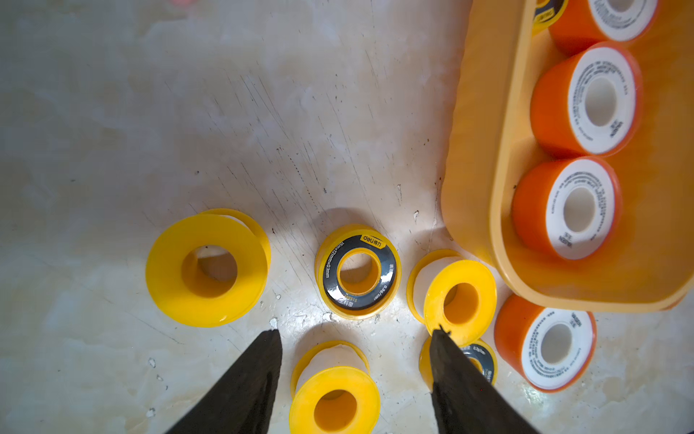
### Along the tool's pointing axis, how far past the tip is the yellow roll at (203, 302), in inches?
1.2 inches

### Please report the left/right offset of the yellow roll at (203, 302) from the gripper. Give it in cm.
7.5 centimetres left

